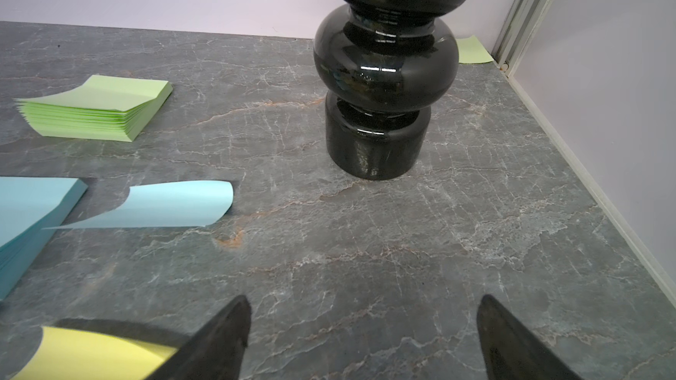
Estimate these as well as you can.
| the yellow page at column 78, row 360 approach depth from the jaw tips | 1.3 centimetres |
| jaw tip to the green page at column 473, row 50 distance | 40.9 centimetres |
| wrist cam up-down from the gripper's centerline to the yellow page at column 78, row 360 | down 5.6 centimetres |
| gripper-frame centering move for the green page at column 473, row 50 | right 16.9 centimetres / up 5.8 centimetres |
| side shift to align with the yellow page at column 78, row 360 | left 14.7 centimetres |
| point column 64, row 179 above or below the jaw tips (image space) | above |
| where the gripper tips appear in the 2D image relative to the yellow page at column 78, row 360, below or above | above |
